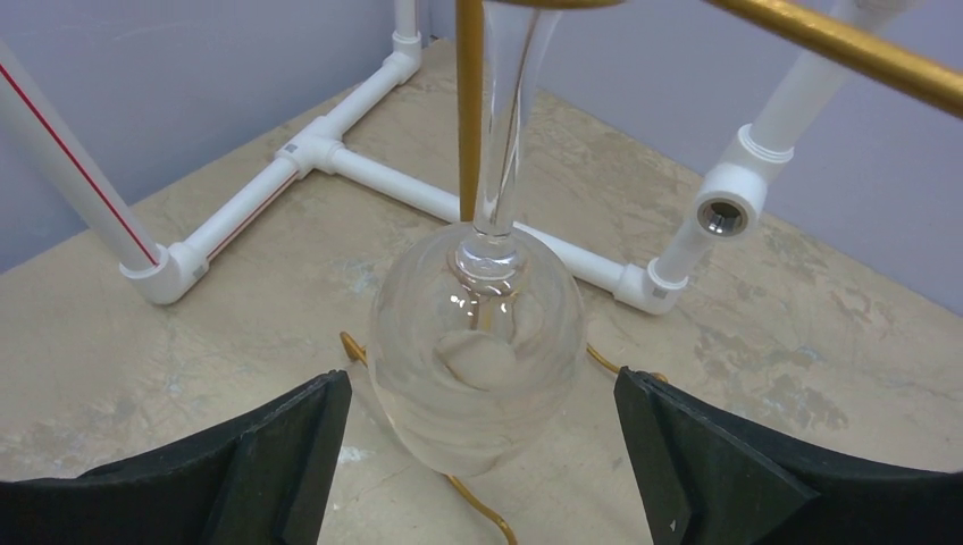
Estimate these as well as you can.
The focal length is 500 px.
1. Is the white pipe @ (x=31, y=119) less than 0.2 m away from the gripper tips or not?
nope
